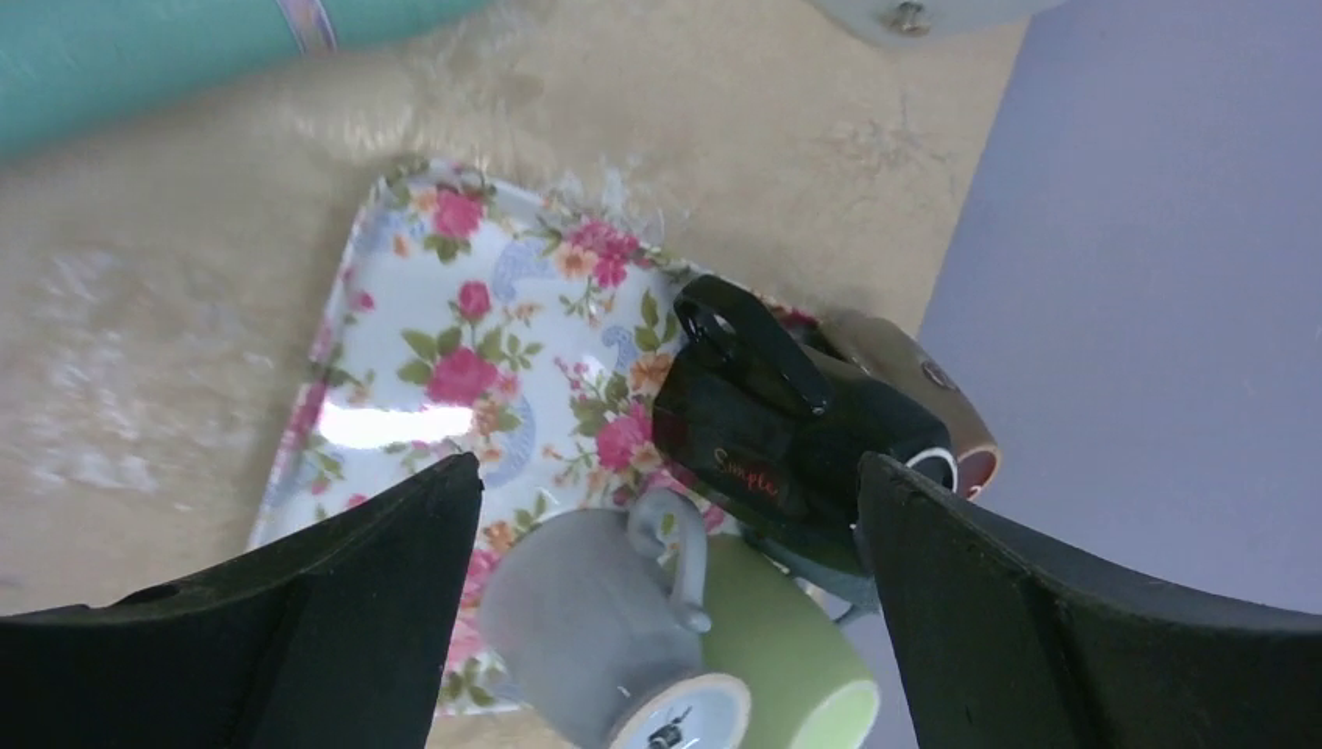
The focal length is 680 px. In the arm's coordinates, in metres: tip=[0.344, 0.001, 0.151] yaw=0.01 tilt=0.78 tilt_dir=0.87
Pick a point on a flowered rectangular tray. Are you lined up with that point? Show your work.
Flowered rectangular tray: at (452, 326)
Going straight down, the gripper lands at: (477, 379)
Error right in the picture ≈ -0.008 m
Error up in the picture ≈ 0.021 m
Picture right, in the arm's axes = (cos(yaw), sin(yaw)) = (cos(0.01), sin(0.01)) = (1.000, 0.010)
Picture up, in the arm's axes = (-sin(yaw), cos(yaw)) = (-0.010, 1.000)
Move = error right * picture right + error up * picture up = -0.008 * (1.000, 0.010) + 0.021 * (-0.010, 1.000) = (-0.008, 0.021) m
New position = tip + move = (0.344, 0.001) + (-0.008, 0.021) = (0.336, 0.022) m
Distance to move = sqrt((-0.008)^2 + 0.021^2) = 0.022 m
Lined up (within 0.02 m)? 0.022 >= 0.02, so no
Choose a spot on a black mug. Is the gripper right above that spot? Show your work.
Black mug: at (781, 429)
Going straight down, the gripper lands at: (477, 379)
Error right in the picture ≈ 0.094 m
Error up in the picture ≈ -0.019 m
Picture right, in the arm's axes = (cos(yaw), sin(yaw)) = (cos(0.01), sin(0.01)) = (1.000, 0.010)
Picture up, in the arm's axes = (-sin(yaw), cos(yaw)) = (-0.010, 1.000)
Move = error right * picture right + error up * picture up = 0.094 * (1.000, 0.010) + (-0.019) * (-0.010, 1.000) = (0.094, -0.018) m
New position = tip + move = (0.344, 0.001) + (0.094, -0.018) = (0.438, -0.017) m
Distance to move = sqrt(0.094^2 + (-0.018)^2) = 0.096 m
Lined up (within 0.02 m)? 0.096 >= 0.02, so no
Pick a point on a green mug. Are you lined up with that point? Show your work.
Green mug: at (781, 673)
Going straight down, the gripper lands at: (477, 379)
Error right in the picture ≈ 0.100 m
Error up in the picture ≈ -0.128 m
Picture right, in the arm's axes = (cos(yaw), sin(yaw)) = (cos(0.01), sin(0.01)) = (1.000, 0.010)
Picture up, in the arm's axes = (-sin(yaw), cos(yaw)) = (-0.010, 1.000)
Move = error right * picture right + error up * picture up = 0.100 * (1.000, 0.010) + (-0.128) * (-0.010, 1.000) = (0.101, -0.127) m
New position = tip + move = (0.344, 0.001) + (0.101, -0.127) = (0.445, -0.126) m
Distance to move = sqrt(0.101^2 + (-0.127)^2) = 0.162 m
Lined up (within 0.02 m)? 0.162 >= 0.02, so no
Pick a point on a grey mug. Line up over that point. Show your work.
Grey mug: at (585, 609)
Going straight down, the gripper lands at: (477, 379)
Error right in the picture ≈ 0.024 m
Error up in the picture ≈ -0.087 m
Picture right, in the arm's axes = (cos(yaw), sin(yaw)) = (cos(0.01), sin(0.01)) = (1.000, 0.010)
Picture up, in the arm's axes = (-sin(yaw), cos(yaw)) = (-0.010, 1.000)
Move = error right * picture right + error up * picture up = 0.024 * (1.000, 0.010) + (-0.087) * (-0.010, 1.000) = (0.025, -0.087) m
New position = tip + move = (0.344, 0.001) + (0.025, -0.087) = (0.369, -0.086) m
Distance to move = sqrt(0.025^2 + (-0.087)^2) = 0.091 m
Already lined up (within 0.02 m)? 0.091 >= 0.02, so no
